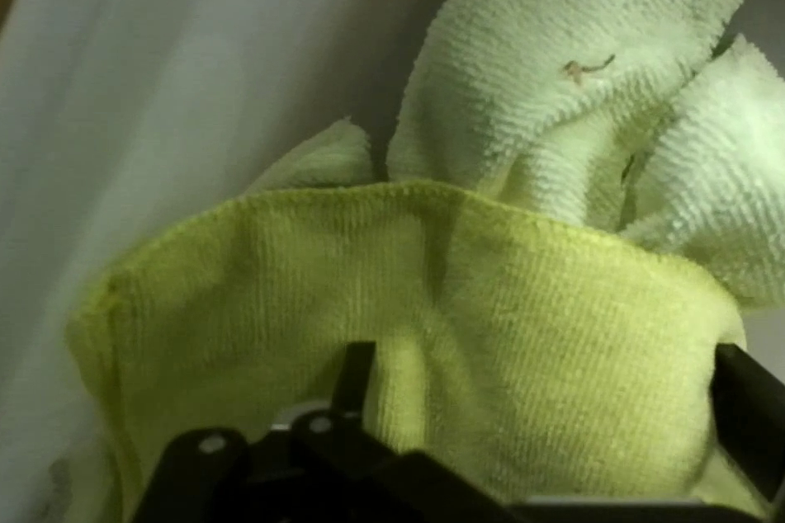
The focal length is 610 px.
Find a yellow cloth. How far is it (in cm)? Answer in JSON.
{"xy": [539, 293], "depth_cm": 13.1}
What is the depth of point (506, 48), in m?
0.139
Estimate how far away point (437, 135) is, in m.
0.149
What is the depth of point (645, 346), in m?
0.129
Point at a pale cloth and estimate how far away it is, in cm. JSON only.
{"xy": [557, 104], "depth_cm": 14.1}
